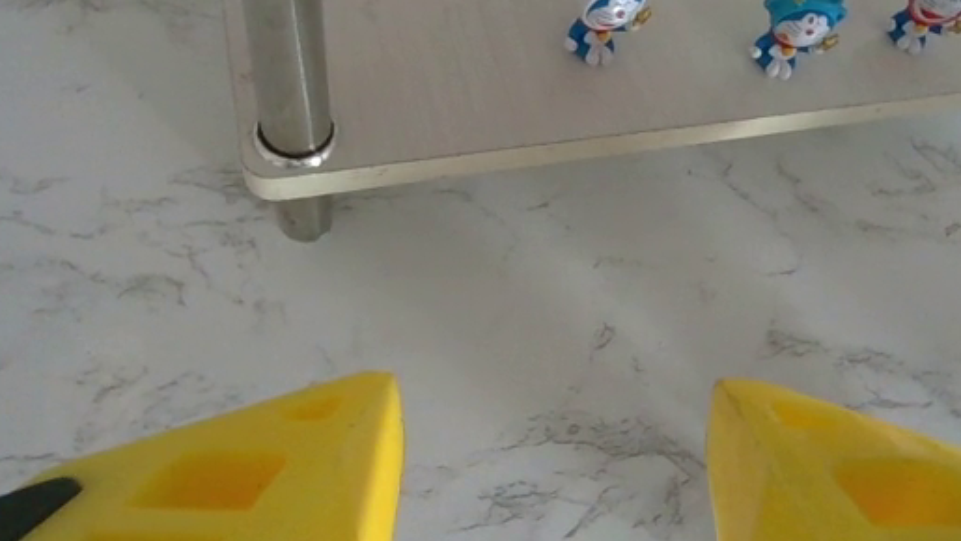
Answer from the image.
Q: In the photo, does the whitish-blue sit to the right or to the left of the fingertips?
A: Right
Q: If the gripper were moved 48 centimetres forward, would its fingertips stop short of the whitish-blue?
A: No
